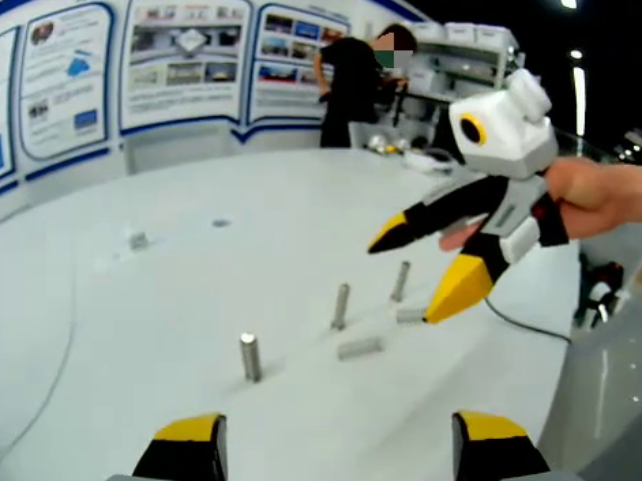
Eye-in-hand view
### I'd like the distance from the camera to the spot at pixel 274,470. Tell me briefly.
About 6.7 inches from the camera.

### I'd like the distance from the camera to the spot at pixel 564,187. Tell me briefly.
The spot at pixel 564,187 sits about 6.4 inches away.

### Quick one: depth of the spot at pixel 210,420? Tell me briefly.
Around 3.4 inches.

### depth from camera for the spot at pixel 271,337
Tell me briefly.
I'd estimate 11.9 inches.

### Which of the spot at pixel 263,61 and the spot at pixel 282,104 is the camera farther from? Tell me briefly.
The spot at pixel 282,104.

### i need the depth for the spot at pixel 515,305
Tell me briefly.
It's 15.6 inches away.

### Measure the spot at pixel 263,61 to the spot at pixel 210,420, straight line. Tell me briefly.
approx 99.3 inches

